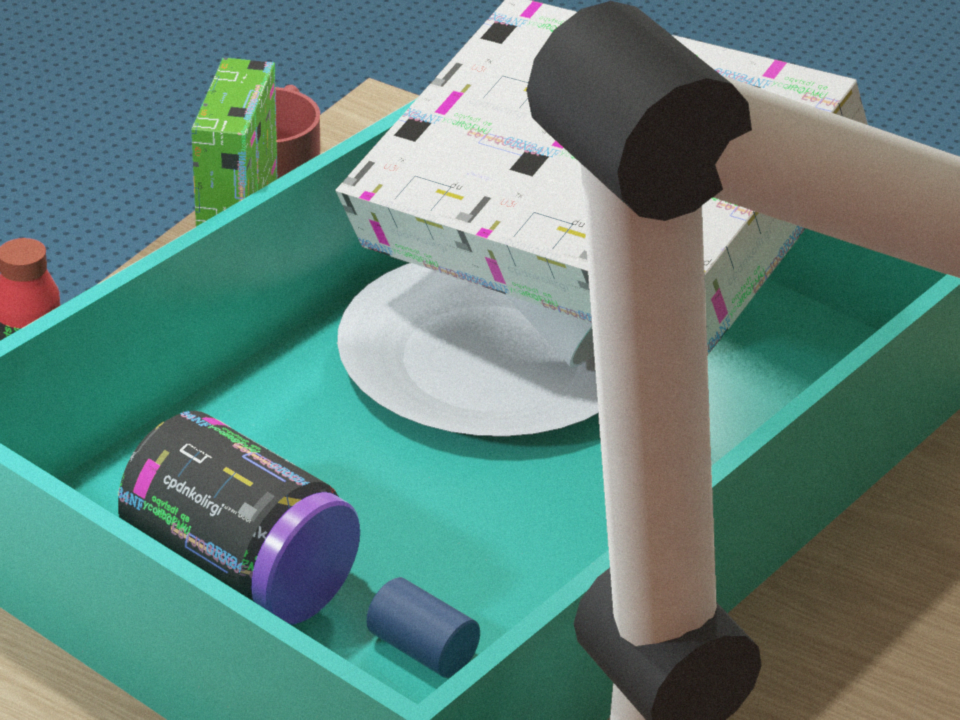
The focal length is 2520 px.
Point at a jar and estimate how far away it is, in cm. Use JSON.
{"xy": [241, 514], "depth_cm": 145.1}
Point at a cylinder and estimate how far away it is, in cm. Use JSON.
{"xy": [423, 627], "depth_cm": 144.8}
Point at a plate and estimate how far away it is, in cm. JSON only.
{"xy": [459, 357], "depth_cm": 170.3}
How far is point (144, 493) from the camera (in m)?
1.485
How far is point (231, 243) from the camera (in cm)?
163.5
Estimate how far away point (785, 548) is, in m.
1.547
